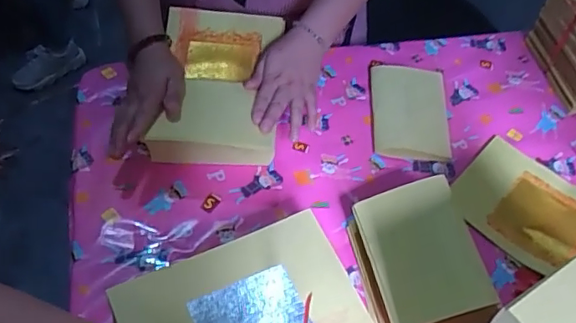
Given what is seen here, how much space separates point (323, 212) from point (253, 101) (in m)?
0.17

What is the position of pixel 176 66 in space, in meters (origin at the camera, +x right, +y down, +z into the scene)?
(-0.146, -0.125, 0.717)

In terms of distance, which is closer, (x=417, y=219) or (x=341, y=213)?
(x=417, y=219)

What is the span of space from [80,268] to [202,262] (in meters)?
0.18

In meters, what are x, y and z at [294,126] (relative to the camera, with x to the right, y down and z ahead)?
(0.009, -0.045, 0.705)

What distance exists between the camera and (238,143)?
665 millimetres

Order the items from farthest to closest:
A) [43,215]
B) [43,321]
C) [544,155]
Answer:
[43,215]
[544,155]
[43,321]

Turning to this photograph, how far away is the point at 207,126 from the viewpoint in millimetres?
673

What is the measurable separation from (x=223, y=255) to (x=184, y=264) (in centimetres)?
4.1

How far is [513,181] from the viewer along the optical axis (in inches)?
30.00

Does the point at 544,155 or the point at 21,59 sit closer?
the point at 544,155

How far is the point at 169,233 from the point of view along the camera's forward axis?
68.7cm

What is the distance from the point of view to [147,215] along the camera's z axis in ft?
2.30

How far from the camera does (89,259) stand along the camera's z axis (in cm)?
65.5

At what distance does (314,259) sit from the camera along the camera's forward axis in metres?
0.57

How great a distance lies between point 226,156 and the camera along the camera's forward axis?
2.328 ft

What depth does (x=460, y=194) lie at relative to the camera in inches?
29.39

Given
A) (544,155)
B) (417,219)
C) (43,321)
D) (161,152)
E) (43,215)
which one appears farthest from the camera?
(43,215)

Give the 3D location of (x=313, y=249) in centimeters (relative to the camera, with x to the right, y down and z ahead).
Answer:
(2.6, 9.2, 56.8)

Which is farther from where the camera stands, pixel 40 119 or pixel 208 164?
pixel 40 119

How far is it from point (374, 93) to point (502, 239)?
272mm

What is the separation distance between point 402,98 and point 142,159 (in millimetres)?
386

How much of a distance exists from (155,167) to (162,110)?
86 millimetres
